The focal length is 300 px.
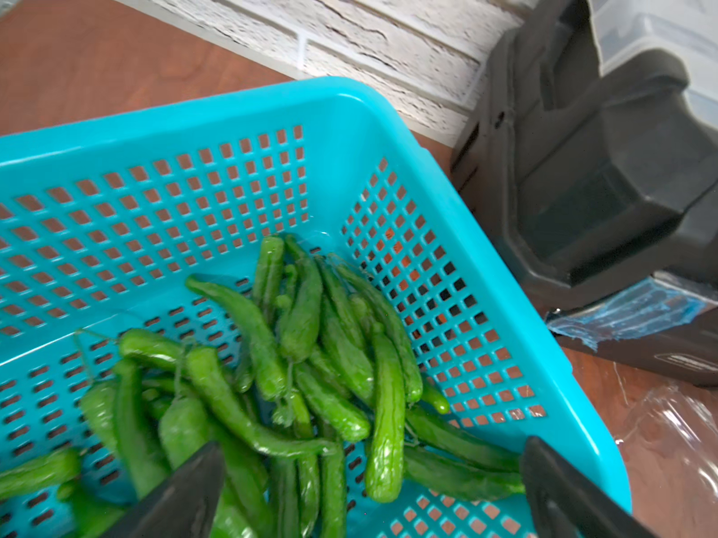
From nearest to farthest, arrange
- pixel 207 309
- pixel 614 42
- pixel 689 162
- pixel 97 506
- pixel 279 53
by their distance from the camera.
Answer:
1. pixel 689 162
2. pixel 614 42
3. pixel 97 506
4. pixel 207 309
5. pixel 279 53

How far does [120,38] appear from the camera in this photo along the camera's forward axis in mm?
294

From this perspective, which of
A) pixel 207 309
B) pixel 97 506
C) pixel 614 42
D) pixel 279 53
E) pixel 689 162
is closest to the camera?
pixel 689 162

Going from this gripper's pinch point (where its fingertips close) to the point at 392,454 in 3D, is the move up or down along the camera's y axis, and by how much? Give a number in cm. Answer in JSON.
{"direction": "down", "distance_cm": 4.7}

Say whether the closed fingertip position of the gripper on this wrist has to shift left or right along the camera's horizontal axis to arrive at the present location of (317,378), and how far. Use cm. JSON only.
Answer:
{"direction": "left", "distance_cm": 3.1}

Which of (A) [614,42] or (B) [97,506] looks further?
(B) [97,506]

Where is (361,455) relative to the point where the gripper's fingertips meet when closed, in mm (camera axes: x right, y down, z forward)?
(-3, 67, 111)

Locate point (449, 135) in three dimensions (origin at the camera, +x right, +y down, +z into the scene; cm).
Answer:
(10.9, -14.9, 35.6)

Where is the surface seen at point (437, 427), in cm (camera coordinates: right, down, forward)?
(5.1, 9.7, 19.1)

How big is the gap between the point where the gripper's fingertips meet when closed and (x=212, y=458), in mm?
48

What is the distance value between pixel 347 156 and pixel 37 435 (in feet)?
0.786

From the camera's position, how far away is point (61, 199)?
0.544 ft

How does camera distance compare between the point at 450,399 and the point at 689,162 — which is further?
the point at 450,399

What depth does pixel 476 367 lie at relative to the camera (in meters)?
0.174

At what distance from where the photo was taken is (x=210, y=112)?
162mm

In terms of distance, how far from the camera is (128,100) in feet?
0.892

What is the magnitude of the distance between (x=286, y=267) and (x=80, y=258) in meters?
0.114

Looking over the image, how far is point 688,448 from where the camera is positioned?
9.96 inches

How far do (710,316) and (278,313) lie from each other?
0.826 ft

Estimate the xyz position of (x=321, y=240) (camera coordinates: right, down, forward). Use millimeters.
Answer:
(-31, -22, 261)

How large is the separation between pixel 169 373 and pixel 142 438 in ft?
0.122

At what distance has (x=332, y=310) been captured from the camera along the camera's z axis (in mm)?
212

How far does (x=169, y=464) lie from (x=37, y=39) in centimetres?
34.9

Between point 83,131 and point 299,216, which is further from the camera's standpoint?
point 299,216

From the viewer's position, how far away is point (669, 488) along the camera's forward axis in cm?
23.7

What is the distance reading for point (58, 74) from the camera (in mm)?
268

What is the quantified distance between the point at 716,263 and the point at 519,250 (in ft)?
0.274
